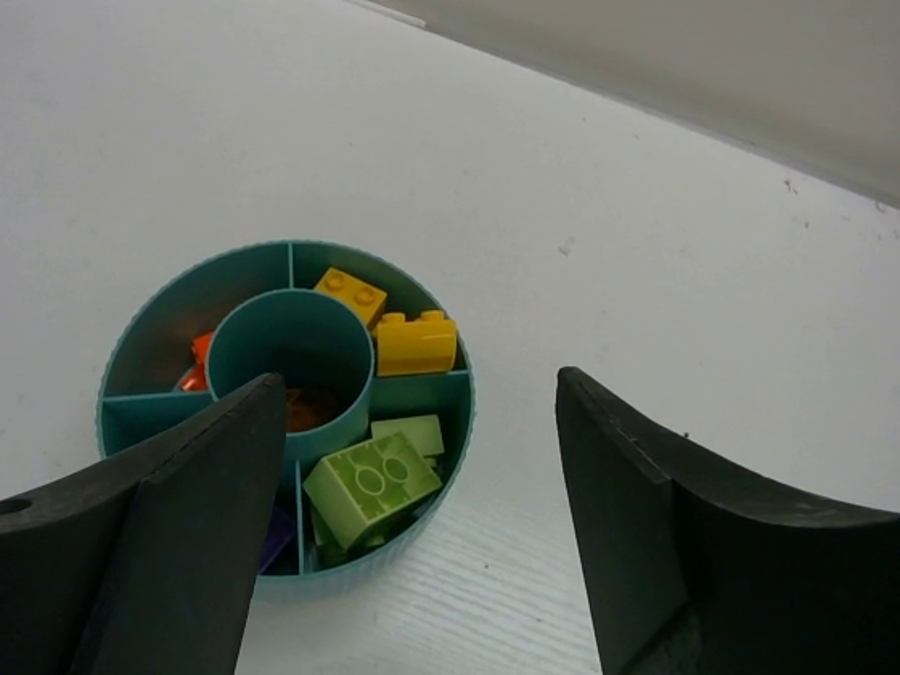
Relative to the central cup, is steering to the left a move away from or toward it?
toward
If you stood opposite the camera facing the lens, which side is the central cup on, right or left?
right
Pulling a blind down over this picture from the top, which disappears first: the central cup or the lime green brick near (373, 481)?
the central cup
